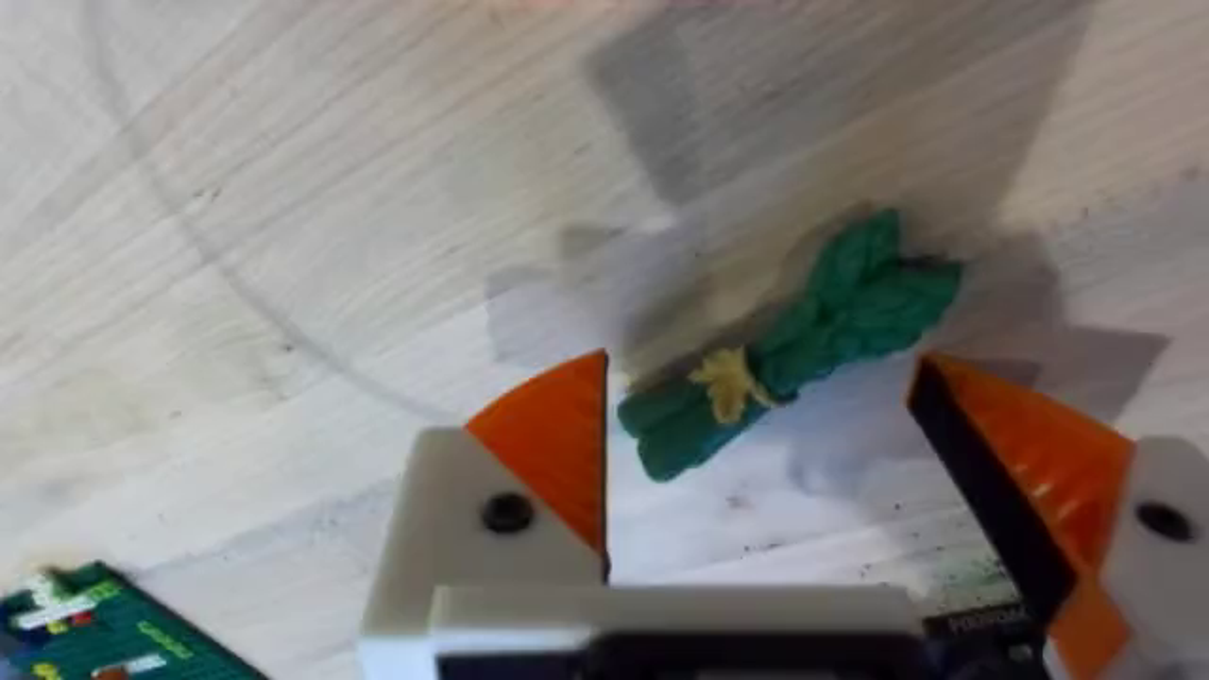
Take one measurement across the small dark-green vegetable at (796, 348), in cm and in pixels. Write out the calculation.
Real span ~ 9.3 cm
Endpoints: (643, 467), (915, 257)
Span in the image = sqrt((915 - 643)**2 + (467 - 257)**2) = 344 px
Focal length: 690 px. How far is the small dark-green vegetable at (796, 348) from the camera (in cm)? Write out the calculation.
Distance from the camera = focal length * real span / span in the image = 690 * 9.3 / 344 = 18.7 cm
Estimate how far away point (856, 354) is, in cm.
17.1
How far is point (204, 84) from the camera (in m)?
0.18
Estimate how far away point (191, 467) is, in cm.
27.8
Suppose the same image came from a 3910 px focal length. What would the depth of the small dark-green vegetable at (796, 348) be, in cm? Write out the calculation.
Distance from the camera = focal length * real span / span in the image = 3910 * 9.3 / 344 = 105.7 cm
